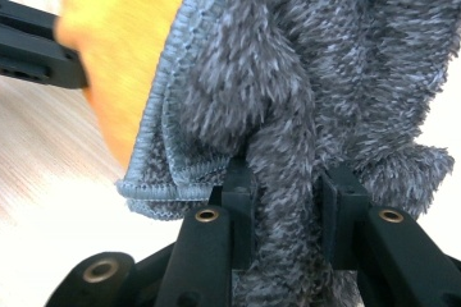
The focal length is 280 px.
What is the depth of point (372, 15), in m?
0.081
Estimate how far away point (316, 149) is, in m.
0.087
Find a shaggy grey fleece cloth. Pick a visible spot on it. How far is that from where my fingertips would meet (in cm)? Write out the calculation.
Where the fingertips would meet: at (281, 169), depth: about 11.2 cm
Shaggy grey fleece cloth: at (299, 82), depth: about 7.8 cm
Ahead = object depth - fingertip depth = 7.8 - 11.2 = -3.4 cm
Right of the fingertips: about 0.2 cm
Down from the fingertips: about -2.6 cm
Total distance = sqrt(ahead^2 + right^2 + down^2) = sqrt((-3.4)^2 + 0.2^2 + (-2.6)^2) = 4.3 cm
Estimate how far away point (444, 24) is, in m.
0.075
